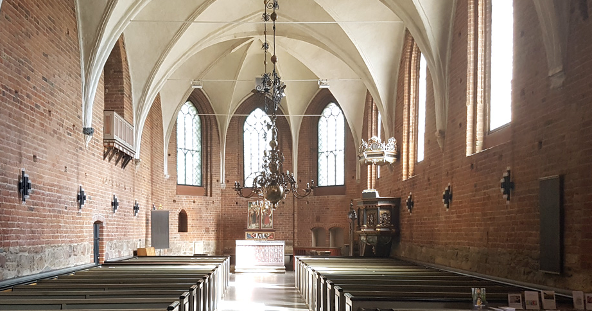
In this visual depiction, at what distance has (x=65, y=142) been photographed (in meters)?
10.9

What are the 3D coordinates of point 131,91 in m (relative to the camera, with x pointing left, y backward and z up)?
(4.49, -15.83, 1.74)

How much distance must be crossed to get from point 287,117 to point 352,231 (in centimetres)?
590

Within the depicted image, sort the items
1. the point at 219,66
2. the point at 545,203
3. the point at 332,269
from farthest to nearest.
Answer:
the point at 219,66 > the point at 332,269 > the point at 545,203

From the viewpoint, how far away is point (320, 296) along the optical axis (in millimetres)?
8628

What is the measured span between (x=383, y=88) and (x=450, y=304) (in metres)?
10.7

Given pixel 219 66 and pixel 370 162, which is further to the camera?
pixel 219 66

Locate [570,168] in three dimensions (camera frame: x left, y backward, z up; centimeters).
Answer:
(-316, -698, -15)

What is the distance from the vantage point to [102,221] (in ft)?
44.6

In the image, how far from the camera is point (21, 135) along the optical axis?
873cm

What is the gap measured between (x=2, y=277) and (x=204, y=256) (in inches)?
324

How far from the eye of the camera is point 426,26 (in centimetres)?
1169

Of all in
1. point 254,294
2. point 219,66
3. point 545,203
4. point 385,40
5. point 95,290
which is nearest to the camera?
point 95,290

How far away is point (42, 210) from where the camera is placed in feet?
31.3

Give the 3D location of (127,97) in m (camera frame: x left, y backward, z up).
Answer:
(4.48, -15.44, 1.55)

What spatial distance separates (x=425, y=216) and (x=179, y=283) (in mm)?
7137

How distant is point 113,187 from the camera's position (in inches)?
584

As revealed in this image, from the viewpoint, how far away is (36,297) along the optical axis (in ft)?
18.1

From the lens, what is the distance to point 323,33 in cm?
1648

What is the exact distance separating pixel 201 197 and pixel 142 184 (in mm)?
4725

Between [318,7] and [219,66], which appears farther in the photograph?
[219,66]

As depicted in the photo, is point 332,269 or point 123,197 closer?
point 332,269

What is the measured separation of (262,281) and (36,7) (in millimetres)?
8879
